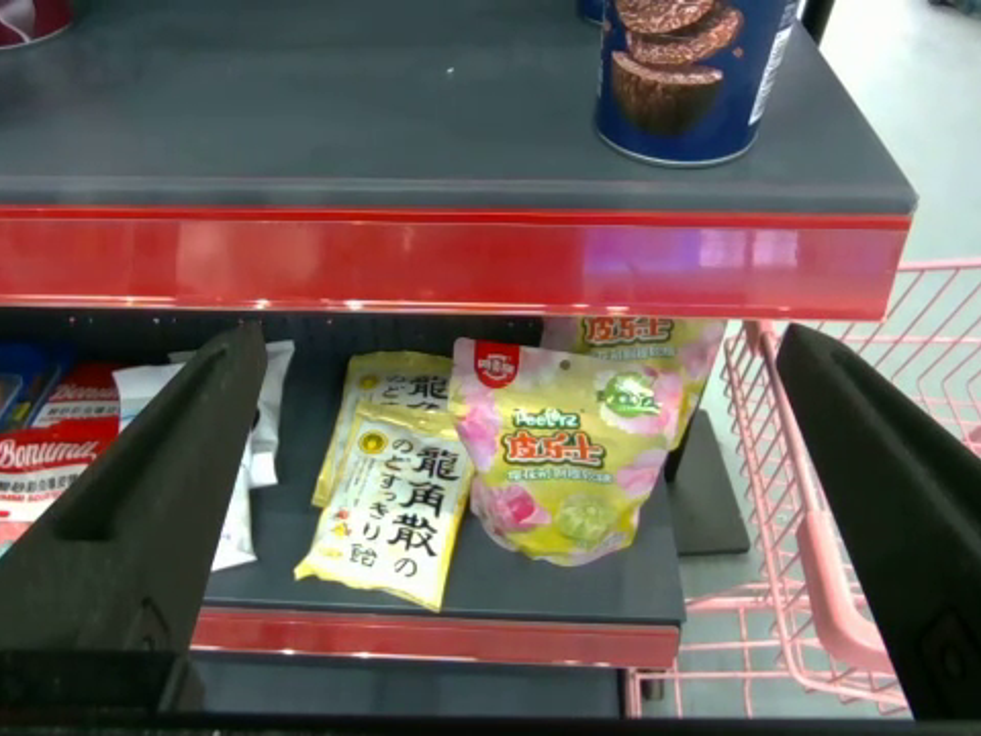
1. Give me the width of the yellow packet located at (391, 518), please. Answer in a sentence.
The yellow packet located at (391, 518) has a width of 0.119m.
2. From this vantage point, how far off is the yellow packet located at (391, 518)? Answer in a sentence.
The yellow packet located at (391, 518) has a depth from the camera of 0.594m.
3. Compute the depth of the blue can located at (689, 50) in camera coordinates. Answer in a sentence.
From the lens, the blue can located at (689, 50) is about 0.228m away.
4. Please give distance of the blue can located at (689, 50) from the yellow packet located at (391, 518). Answer in a sentence.
Taking depth into account, the blue can located at (689, 50) and the yellow packet located at (391, 518) are 0.465m apart.
